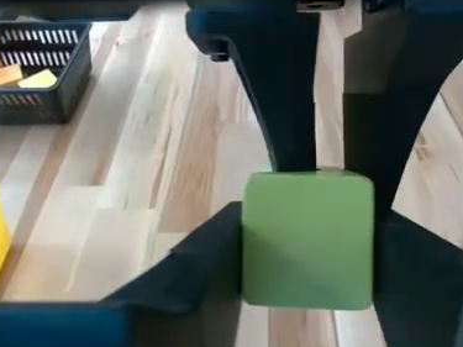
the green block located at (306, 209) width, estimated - 2.9 centimetres
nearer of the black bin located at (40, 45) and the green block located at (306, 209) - the green block
